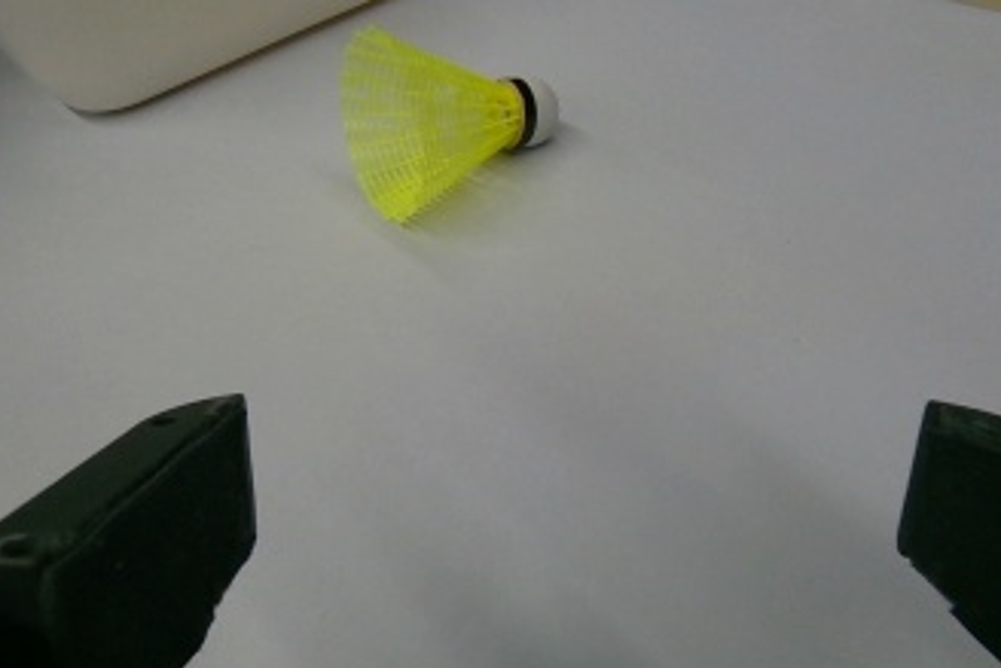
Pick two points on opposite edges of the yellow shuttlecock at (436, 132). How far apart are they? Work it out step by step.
True size ≈ 5.6 cm
Edge pixels: (408, 219), (457, 68)
Size in the image = √((457 - 408)² + (219 - 68)²) = 159 px
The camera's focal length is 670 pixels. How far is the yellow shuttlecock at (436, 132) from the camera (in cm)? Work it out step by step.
Distance from the camera = focal length × true size / size in the image = 670 × 5.6 / 159 = 23.6 cm
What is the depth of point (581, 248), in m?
0.23
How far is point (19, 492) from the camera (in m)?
0.19
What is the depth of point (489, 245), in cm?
23.4
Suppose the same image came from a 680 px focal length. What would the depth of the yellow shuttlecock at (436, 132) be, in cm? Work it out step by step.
Distance from the camera = focal length × true size / size in the image = 680 × 5.6 / 159 = 23.9 cm
